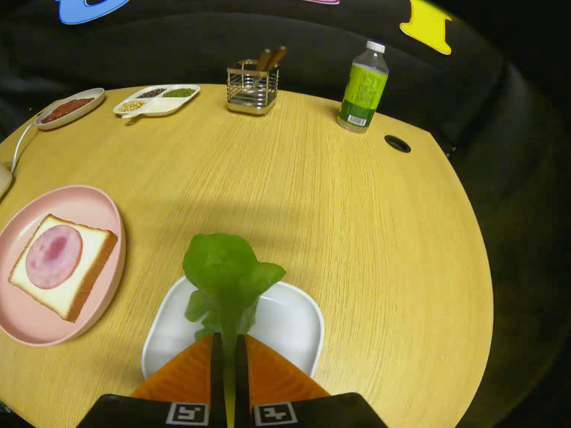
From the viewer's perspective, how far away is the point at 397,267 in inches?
9.81

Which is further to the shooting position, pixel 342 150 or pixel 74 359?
pixel 342 150

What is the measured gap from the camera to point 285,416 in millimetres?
53

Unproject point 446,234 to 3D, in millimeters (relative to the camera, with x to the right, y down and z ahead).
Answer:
(233, 23, 298)

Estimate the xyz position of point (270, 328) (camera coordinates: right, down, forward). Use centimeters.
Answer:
(-0.9, 11.0, 18.9)

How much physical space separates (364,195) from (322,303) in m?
0.171

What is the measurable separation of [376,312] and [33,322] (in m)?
0.348

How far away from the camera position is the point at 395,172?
362 millimetres

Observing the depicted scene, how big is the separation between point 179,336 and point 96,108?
23.90 inches

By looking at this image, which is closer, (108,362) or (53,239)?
(108,362)

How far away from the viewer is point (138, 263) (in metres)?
0.207

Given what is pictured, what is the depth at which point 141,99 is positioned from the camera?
0.406 meters

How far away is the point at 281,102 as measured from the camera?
18.01 inches

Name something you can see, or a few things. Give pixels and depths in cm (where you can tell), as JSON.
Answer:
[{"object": "pink plate", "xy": [19, 316]}, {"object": "white tray", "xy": [298, 324], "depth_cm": 19.3}, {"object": "oval dish", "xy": [69, 108], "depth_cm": 38.6}, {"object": "leafy greens", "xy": [228, 271]}, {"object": "green-labelled bottle", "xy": [364, 89], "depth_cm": 34.1}]

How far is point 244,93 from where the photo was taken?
14.89 inches

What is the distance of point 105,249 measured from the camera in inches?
7.27

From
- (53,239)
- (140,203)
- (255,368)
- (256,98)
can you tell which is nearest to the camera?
(255,368)

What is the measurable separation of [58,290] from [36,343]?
0.070 metres
